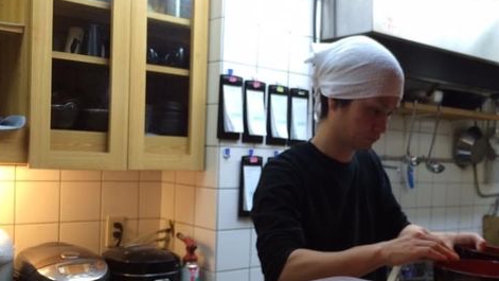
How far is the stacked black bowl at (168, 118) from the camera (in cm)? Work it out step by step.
Edges: (148, 118), (188, 118)
True span ≈ 14.3 cm
Apparent span = 188 - 148 = 40 px
Focal length ≈ 580 px
Distance = focal length · true span / apparent span = 580 · 14.3 / 40 = 207.3 cm
